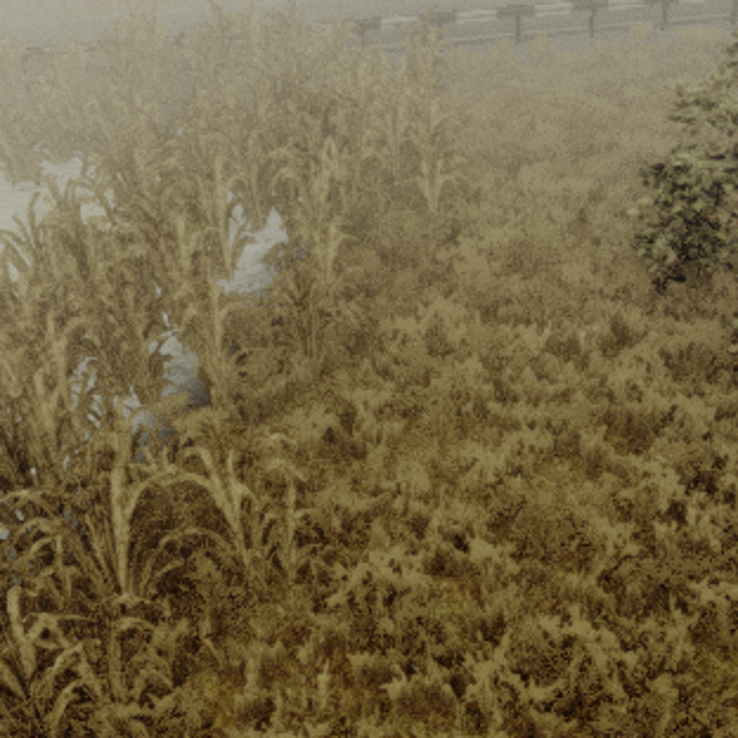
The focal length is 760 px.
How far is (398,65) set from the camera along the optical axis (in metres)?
17.8

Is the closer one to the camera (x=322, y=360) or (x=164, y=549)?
(x=164, y=549)

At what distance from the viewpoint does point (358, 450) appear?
7.21 metres

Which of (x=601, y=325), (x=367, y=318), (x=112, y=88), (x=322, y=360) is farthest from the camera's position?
(x=112, y=88)

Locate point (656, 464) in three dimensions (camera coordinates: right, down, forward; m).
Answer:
(2.33, 0.75, 6.31)

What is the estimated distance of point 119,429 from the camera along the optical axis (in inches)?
250

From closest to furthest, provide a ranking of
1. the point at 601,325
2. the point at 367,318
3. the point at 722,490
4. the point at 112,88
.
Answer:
1. the point at 722,490
2. the point at 601,325
3. the point at 367,318
4. the point at 112,88

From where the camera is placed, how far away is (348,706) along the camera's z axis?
5.35 m

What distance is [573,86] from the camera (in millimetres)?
15266

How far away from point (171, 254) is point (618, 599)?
5.45 metres

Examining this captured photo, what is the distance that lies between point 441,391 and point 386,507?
1.21 metres

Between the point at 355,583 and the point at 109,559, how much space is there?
171cm

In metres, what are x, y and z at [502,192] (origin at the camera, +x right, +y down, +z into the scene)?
(2.01, -2.68, 11.23)

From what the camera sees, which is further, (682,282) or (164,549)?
(682,282)

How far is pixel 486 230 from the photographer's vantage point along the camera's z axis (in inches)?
386

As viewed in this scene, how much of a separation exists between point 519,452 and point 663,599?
1875 millimetres

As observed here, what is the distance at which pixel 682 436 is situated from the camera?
706 centimetres

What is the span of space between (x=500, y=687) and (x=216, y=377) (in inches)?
152

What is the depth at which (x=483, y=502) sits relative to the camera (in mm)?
6780

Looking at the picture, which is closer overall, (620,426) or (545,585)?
(545,585)

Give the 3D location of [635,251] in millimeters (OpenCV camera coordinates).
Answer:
(3141, -1415, 8944)

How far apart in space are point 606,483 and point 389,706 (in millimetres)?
2708

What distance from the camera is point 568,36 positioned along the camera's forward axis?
19.3 metres
